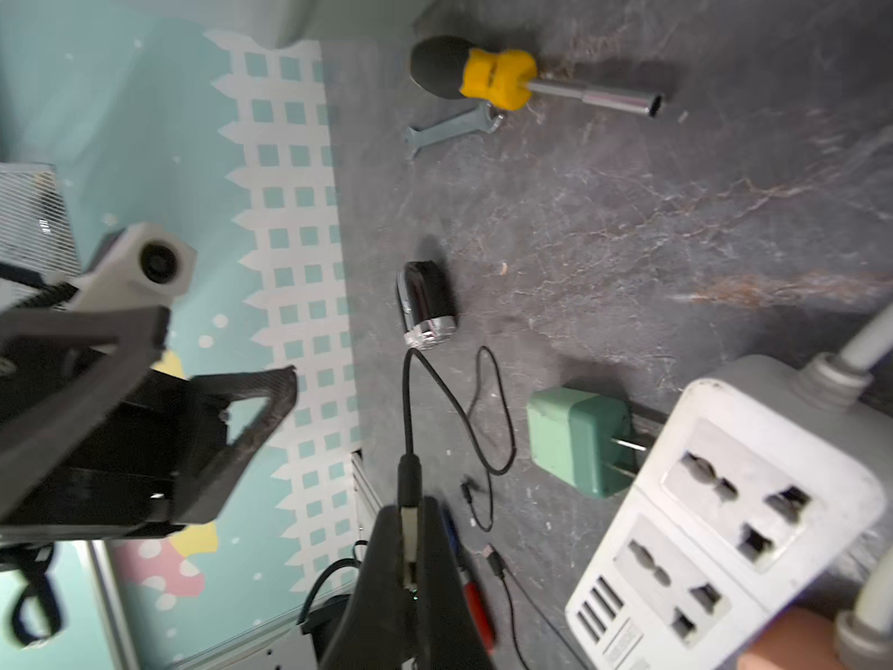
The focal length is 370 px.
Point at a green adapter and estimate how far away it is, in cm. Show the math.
Pixel: (578, 422)
Edge pixels: (530, 450), (632, 434)
Apparent span = √((632 − 530)² + (450 − 434)²) = 103 px
Physical span ≈ 5.2 cm
Distance = focal length × physical span ÷ apparent span = 370 × 5.2 ÷ 103 = 18.7 cm
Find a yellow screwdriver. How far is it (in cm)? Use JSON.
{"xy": [455, 71], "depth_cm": 22.5}
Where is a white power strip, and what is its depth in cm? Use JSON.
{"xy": [768, 478], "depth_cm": 11.2}
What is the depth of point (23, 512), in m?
0.131
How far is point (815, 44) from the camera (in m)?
0.111
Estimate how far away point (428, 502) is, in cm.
9.5
